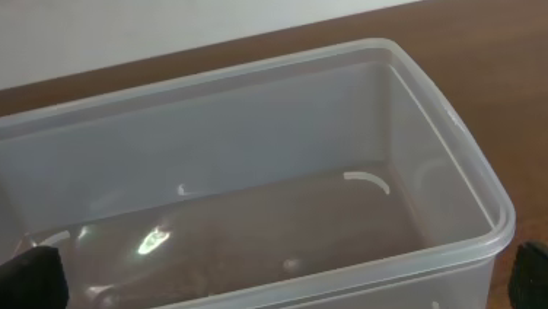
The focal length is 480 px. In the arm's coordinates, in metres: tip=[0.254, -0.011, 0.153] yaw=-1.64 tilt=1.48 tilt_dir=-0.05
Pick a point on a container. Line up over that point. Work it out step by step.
Container: pixel (265, 198)
Going straight down, the gripper lands: below the picture
Offset right in the picture ≈ -0.048 m
Offset up in the picture ≈ 0.205 m
Picture right, in the arm's axes = (cos(yaw), sin(yaw)) = (cos(-1.64), sin(-1.64)) = (-0.069, -0.998)
Picture up, in the arm's axes = (-sin(yaw), cos(yaw)) = (0.998, -0.069)
Move = offset right × picture right + offset up × picture up = -0.048 × (-0.069, -0.998) + 0.205 × (0.998, -0.069) = (0.208, 0.034) m
Target = tip + move = (0.254, -0.011) + (0.208, 0.034) = (0.462, 0.023) m
Distance to move = √(0.208² + 0.034²) = 0.211 m
Lined up before moving (within 0.02 m)? 0.211 ≥ 0.02, so no
